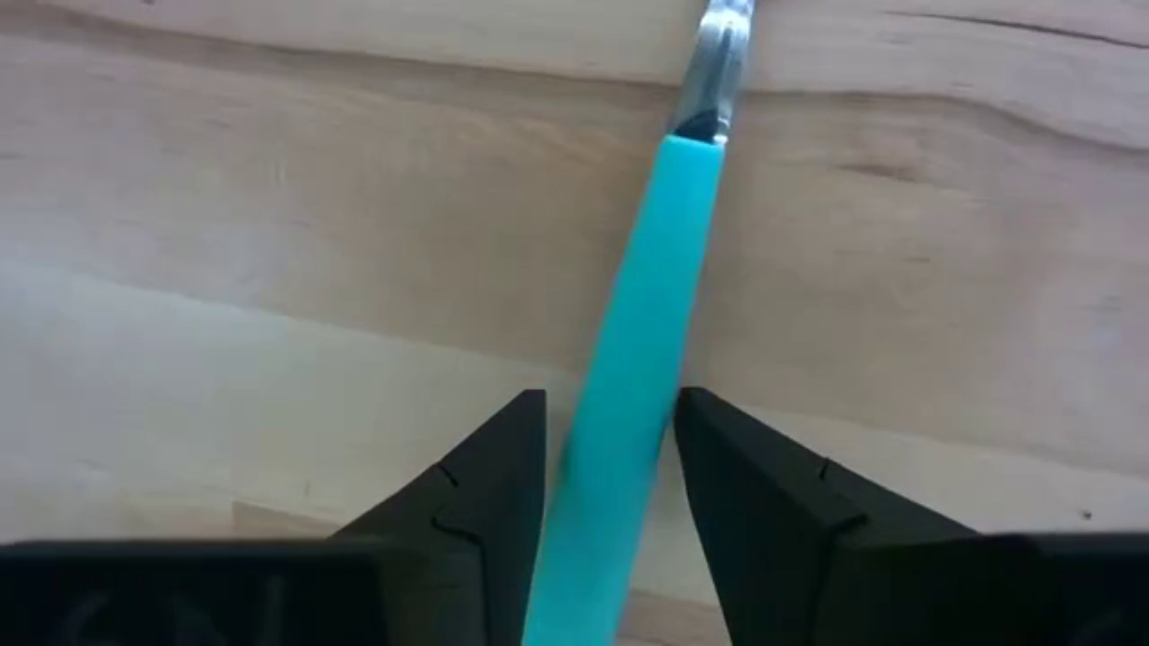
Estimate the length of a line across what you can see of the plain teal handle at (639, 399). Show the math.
Physical size ≈ 1.4 cm
Endpoints: (586, 386), (671, 407)
Apparent size = √((671 − 586)² + (407 − 386)²) = 88 px
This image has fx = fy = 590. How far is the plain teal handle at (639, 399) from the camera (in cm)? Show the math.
Depth = focal length × physical size ÷ apparent size = 590 × 1.4 ÷ 88 = 9.4 cm
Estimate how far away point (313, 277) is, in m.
0.107
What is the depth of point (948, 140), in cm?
9.0
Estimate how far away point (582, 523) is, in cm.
9.5
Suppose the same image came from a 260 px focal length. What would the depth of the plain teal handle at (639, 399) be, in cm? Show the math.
Depth = focal length × physical size ÷ apparent size = 260 × 1.4 ÷ 88 = 4.1 cm
